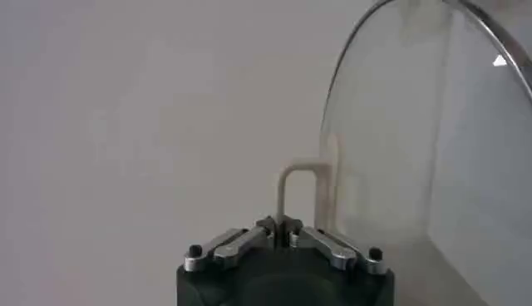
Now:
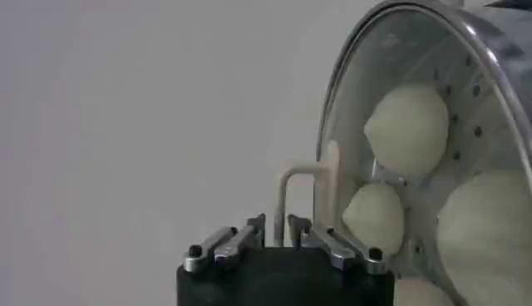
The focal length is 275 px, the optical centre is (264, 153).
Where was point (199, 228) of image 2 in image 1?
[239, 60]
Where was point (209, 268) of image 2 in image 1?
on the gripper
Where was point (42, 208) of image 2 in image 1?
[96, 50]
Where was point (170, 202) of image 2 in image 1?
[209, 34]
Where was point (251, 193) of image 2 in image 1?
[289, 16]
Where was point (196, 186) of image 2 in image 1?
[233, 14]
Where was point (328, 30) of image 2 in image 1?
out of view
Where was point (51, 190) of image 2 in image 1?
[100, 31]
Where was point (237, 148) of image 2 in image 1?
out of view
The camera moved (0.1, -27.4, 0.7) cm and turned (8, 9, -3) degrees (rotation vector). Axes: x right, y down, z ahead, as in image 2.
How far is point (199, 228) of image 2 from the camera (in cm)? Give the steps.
Same point in image 1: (239, 60)
Lens distortion: small
Corrected for the turn = (239, 60) rotated by (-8, -9, 3) degrees = (200, 97)
Disparity in y = 97 - 228 = -131 px
Pixels from centre = 97 - 153 = -56 px
Depth = (focal length * move down - pixels from centre * move ahead) / disparity = (275 * (-27.4) - (-56) * 0.7) / (-131) = (-7535 - (-39.2)) / (-131) = -7495.8 / (-131) = 57.2 cm
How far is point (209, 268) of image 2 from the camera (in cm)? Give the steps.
Same point in image 1: it moves with the camera, so can't triangulate
Depth ~ 11.9 cm
